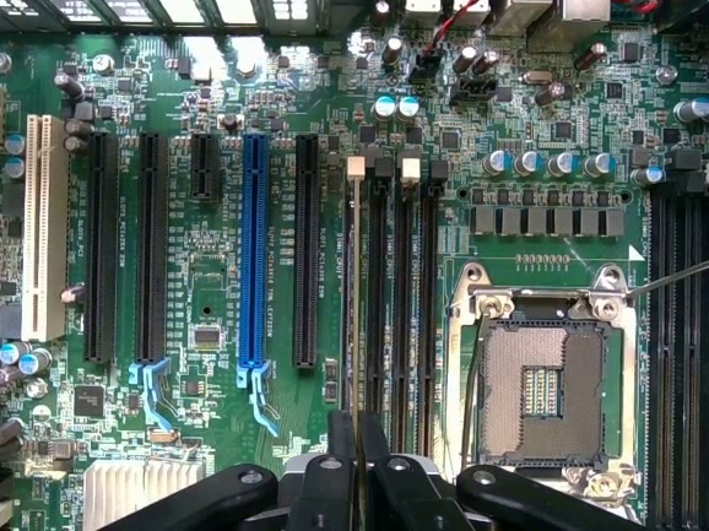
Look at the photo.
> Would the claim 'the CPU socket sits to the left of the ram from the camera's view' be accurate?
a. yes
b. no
b
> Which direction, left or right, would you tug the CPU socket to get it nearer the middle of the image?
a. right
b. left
b
